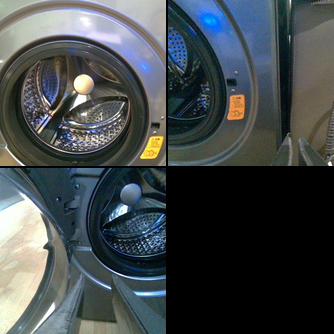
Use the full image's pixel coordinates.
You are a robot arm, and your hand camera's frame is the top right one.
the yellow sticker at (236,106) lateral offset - 9.2 centimetres left.
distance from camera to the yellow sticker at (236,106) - 34.5 centimetres.
